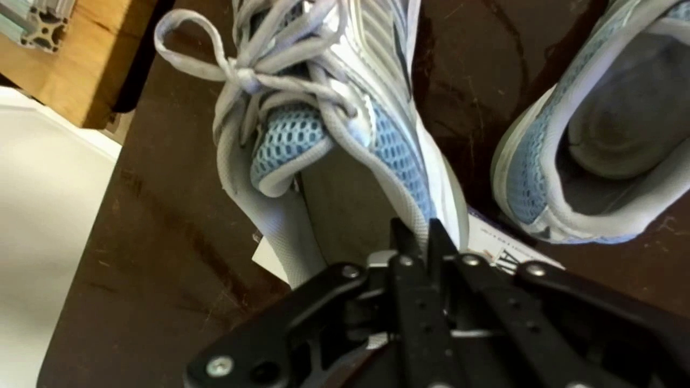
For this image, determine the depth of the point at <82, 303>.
Around 39.4 centimetres
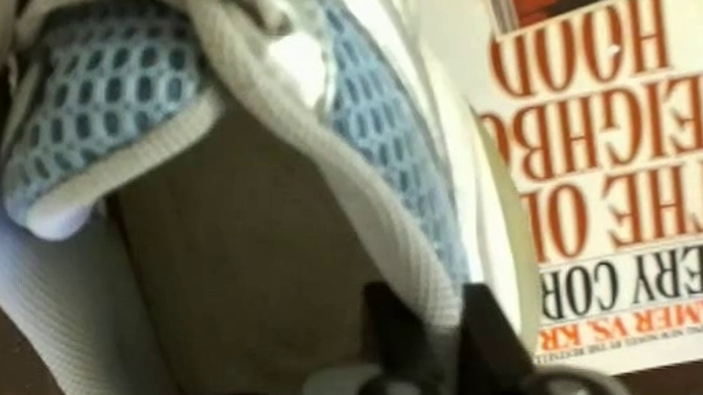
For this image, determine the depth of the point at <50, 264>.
Around 16.5 centimetres
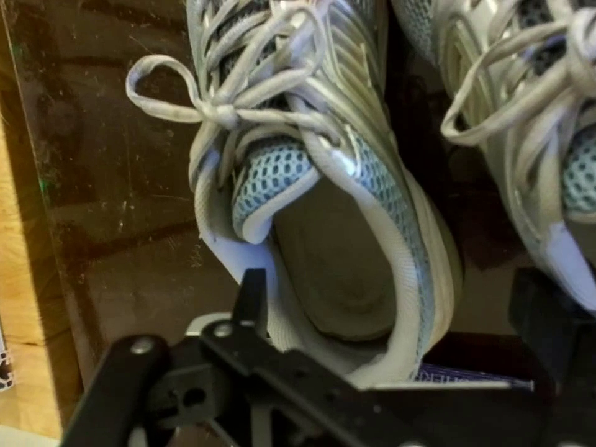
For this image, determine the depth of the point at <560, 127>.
Around 11.2 centimetres
